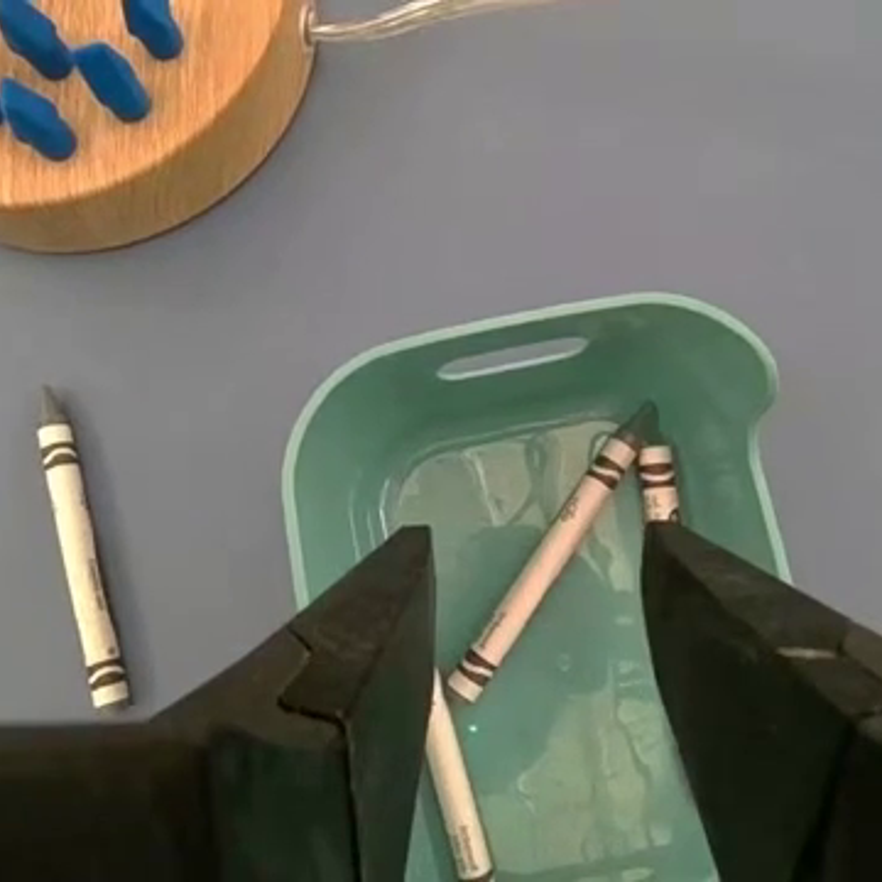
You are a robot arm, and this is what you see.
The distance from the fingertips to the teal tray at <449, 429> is 112mm.
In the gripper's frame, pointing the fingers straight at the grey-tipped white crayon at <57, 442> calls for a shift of 122mm left and 23mm down.
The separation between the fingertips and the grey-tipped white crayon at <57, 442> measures 167mm.
